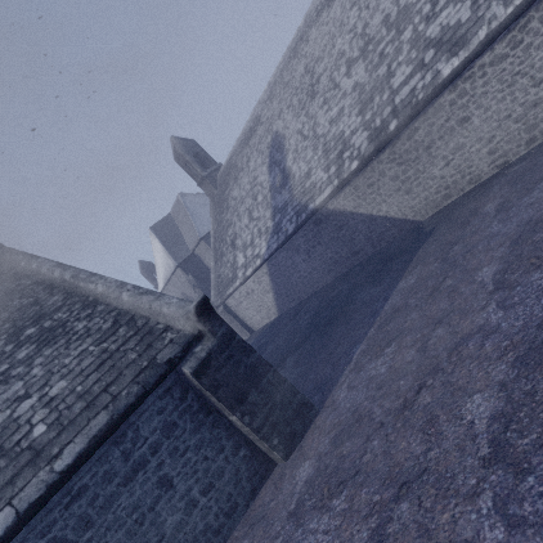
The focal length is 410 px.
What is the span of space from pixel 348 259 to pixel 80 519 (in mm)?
13483

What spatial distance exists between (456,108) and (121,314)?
10.1 meters

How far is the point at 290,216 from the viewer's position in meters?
18.5

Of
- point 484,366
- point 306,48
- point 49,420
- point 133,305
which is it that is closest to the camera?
point 484,366

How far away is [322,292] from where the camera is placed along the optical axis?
1840cm

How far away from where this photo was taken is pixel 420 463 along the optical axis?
4562 millimetres

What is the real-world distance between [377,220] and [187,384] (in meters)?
10.2

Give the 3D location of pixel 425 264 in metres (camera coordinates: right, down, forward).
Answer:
(3.89, -0.15, 10.15)

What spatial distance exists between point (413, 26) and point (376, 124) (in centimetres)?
275

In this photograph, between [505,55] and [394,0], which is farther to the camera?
[394,0]

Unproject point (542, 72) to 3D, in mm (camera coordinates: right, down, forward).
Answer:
(6400, -4645, 9664)

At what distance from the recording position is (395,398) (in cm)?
617

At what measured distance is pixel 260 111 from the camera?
76.6ft

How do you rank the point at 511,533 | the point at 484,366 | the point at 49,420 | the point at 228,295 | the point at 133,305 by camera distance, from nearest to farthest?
the point at 511,533
the point at 484,366
the point at 49,420
the point at 133,305
the point at 228,295

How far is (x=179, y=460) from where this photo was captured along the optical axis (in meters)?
7.07

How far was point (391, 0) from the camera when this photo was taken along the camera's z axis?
44.5 feet

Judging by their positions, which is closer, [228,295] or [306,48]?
[306,48]

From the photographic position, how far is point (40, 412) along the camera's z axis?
729cm

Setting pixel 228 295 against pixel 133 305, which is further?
pixel 228 295

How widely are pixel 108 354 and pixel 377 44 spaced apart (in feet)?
41.4

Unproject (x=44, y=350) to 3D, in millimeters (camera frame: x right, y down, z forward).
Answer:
(-4555, 1638, 8576)

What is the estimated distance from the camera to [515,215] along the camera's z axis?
8.10 metres

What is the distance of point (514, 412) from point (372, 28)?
46.2ft
